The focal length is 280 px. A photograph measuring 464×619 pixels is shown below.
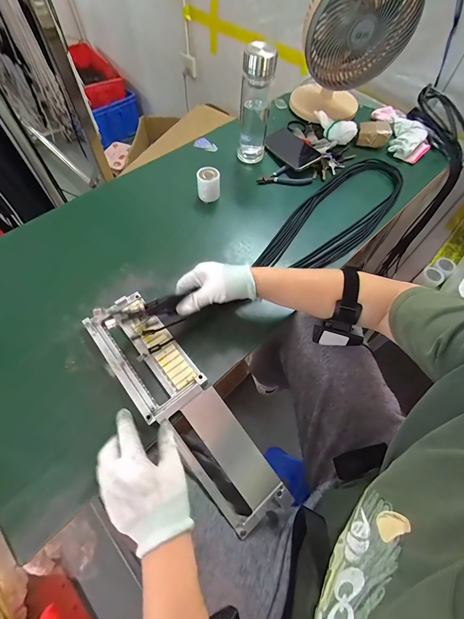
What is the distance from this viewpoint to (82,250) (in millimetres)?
593

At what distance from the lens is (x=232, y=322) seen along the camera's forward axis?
0.505 meters

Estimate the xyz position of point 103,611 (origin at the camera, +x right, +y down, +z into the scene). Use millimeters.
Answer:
(-260, 612, 571)

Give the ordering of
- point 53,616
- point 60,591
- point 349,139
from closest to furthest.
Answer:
1. point 53,616
2. point 60,591
3. point 349,139

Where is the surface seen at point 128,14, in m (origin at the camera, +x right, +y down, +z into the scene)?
(-0.502, -1.428, 1.365)

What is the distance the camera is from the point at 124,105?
5.626 ft

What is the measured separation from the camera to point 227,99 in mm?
1340

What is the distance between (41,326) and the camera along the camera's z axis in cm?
58.8

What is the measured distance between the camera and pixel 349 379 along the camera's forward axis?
45.1 cm

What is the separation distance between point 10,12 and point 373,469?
1.290 m

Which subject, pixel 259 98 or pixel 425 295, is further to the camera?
pixel 259 98

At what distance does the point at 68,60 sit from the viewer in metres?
0.796

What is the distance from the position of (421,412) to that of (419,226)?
2.849ft

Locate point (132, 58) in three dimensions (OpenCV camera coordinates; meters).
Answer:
(-0.546, -1.377, 1.548)

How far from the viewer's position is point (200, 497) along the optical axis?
0.381 meters

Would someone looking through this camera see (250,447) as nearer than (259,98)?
Yes

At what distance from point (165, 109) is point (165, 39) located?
35.4 cm

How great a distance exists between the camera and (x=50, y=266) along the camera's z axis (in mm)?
583

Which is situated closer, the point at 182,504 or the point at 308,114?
the point at 182,504

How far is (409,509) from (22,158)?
104.6cm

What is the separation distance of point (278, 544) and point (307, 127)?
880 mm

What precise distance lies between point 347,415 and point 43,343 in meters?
0.605

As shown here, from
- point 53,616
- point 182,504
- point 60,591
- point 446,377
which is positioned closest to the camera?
point 446,377
